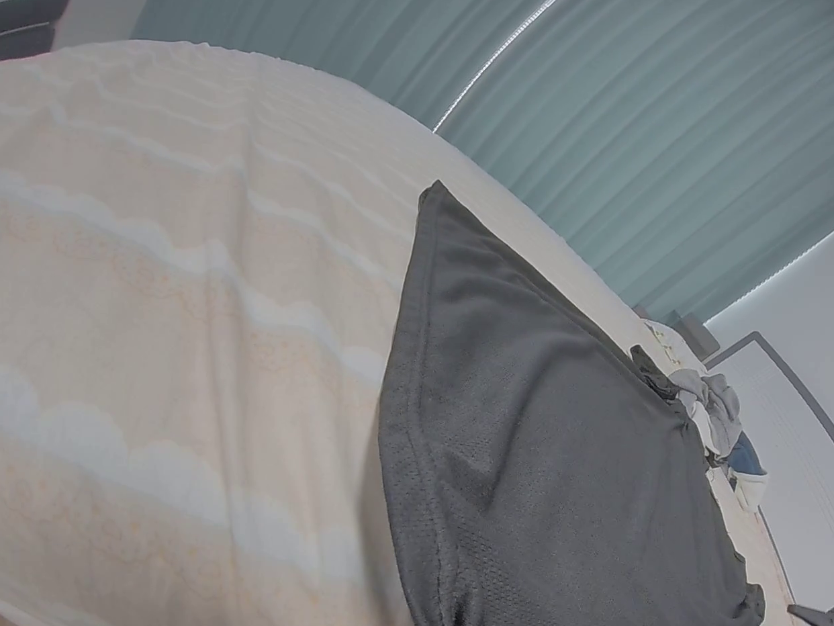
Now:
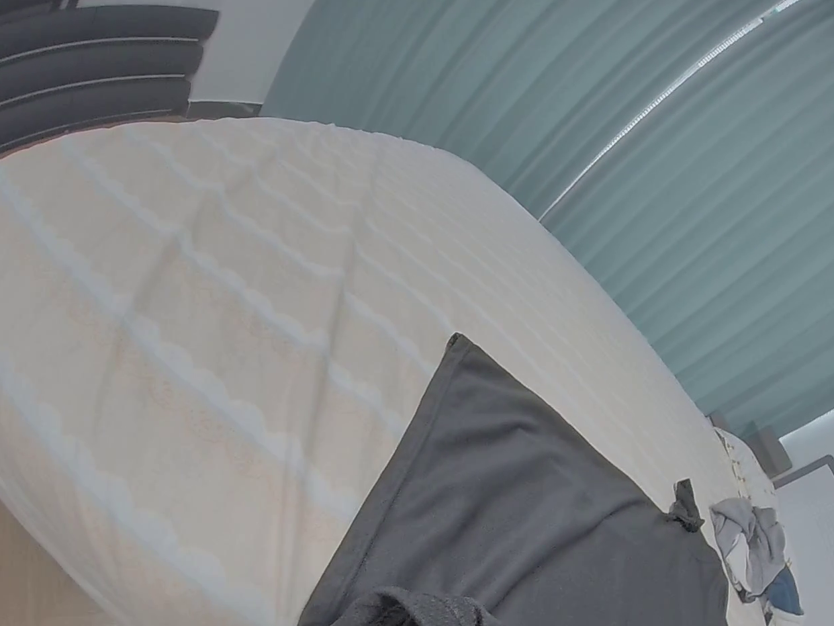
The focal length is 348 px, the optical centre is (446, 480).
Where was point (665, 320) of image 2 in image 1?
[575, 220]
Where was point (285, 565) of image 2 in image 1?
[226, 406]
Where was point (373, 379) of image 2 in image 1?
[306, 208]
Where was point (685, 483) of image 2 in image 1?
[641, 351]
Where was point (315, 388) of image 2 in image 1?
[234, 209]
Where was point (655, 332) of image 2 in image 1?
[566, 233]
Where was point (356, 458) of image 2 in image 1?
[306, 276]
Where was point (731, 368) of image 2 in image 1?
[647, 259]
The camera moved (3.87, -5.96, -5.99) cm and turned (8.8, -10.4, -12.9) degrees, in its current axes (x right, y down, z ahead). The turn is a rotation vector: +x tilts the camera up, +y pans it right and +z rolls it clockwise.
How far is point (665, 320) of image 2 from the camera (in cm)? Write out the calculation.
Same point in image 1: (575, 220)
Lens distortion: too large to triangulate
Estimated depth ≈ 139.3 cm
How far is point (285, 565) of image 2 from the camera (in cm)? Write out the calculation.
Same point in image 1: (226, 406)
Lens distortion: too large to triangulate
Estimated depth ≈ 15.8 cm
